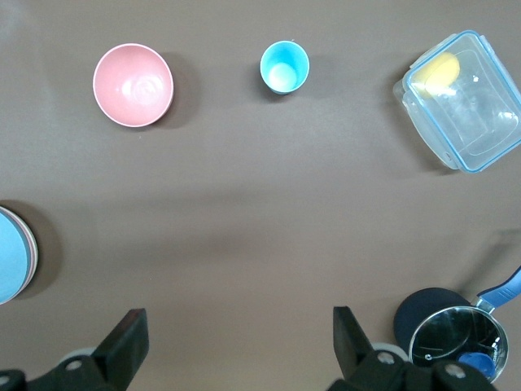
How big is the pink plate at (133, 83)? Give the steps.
Actual span ≈ 13.3 cm
Opposite edges: (105, 113), (161, 57)
Apparent span = √((161 - 105)² + (113 - 57)²) = 79 px
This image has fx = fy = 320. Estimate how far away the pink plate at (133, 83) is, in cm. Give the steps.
Distance from the camera = focal length · actual span / apparent span = 320 · 13.3 / 79 = 53.9 cm
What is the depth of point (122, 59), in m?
0.527
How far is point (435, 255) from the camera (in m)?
0.609
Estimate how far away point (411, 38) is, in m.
0.555
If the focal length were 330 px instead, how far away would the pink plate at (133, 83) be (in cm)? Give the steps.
Distance from the camera = focal length · actual span / apparent span = 330 · 13.3 / 79 = 55.6 cm
